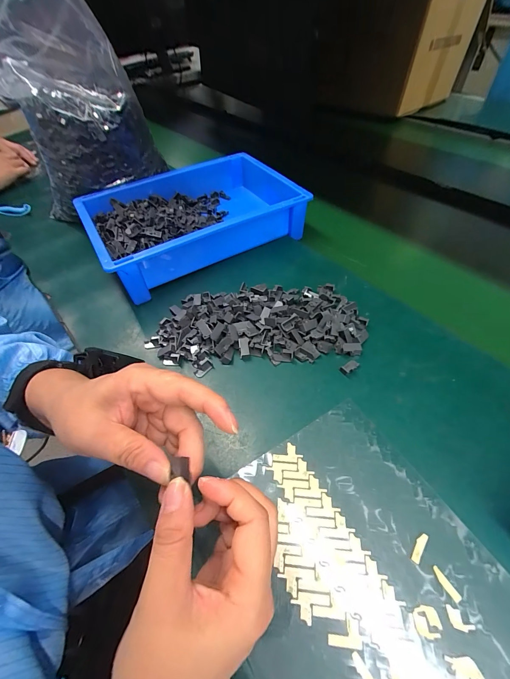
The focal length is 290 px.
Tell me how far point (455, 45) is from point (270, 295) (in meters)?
1.030

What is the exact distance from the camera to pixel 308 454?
10.58 inches

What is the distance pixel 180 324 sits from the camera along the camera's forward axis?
1.204ft

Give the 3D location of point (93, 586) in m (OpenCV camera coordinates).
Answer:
(-0.146, 0.223, 0.266)

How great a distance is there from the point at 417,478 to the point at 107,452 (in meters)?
0.243

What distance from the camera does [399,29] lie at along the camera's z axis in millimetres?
690

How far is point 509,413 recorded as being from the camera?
0.905ft

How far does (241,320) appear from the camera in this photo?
1.174 ft

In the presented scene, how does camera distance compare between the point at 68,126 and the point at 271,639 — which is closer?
the point at 271,639

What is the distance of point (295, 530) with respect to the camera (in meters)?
0.235

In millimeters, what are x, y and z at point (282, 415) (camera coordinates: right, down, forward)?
(27, 75, 291)

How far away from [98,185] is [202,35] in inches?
38.28

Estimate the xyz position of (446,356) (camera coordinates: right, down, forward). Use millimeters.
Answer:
(208, 19, 318)

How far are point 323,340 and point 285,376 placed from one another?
0.208 ft

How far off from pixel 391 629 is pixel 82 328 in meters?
0.423

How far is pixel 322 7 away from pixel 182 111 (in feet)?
1.521

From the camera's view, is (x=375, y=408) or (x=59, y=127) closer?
(x=375, y=408)

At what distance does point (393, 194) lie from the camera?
2.002ft

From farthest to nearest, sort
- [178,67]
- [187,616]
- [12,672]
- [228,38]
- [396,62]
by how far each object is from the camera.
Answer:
[178,67]
[228,38]
[396,62]
[12,672]
[187,616]

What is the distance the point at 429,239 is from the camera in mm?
576

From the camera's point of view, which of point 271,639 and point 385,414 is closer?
point 271,639

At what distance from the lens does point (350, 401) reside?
0.973 ft

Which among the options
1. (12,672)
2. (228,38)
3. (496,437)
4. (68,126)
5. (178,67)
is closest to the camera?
(12,672)
